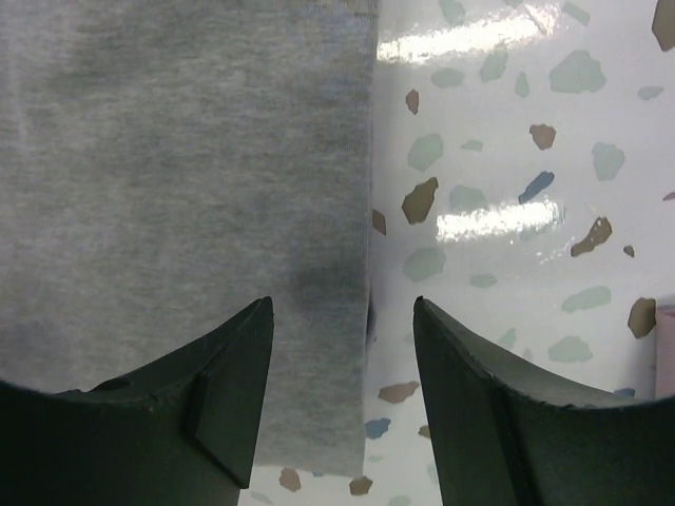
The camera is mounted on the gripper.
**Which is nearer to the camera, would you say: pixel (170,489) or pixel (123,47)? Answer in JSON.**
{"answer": "pixel (170,489)"}

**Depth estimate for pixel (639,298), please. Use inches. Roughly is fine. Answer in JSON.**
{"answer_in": 7}

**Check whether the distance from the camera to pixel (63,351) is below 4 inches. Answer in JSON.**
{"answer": false}

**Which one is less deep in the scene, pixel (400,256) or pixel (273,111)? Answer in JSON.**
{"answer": "pixel (273,111)"}

